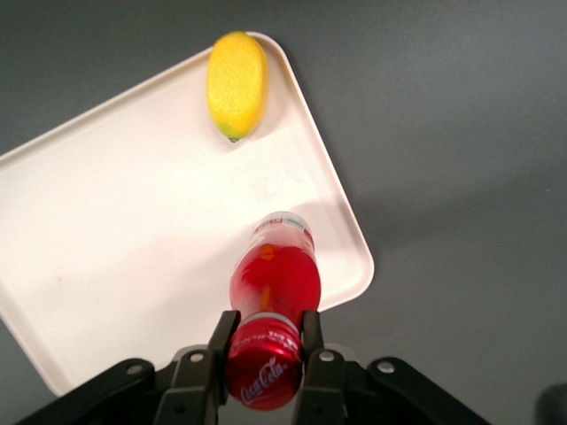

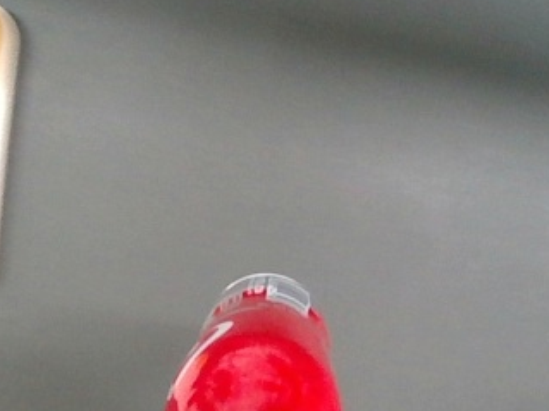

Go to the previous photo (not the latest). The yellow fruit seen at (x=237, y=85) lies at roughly 268mm from the camera.
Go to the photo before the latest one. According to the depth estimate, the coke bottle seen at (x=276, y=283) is 159mm from the camera.
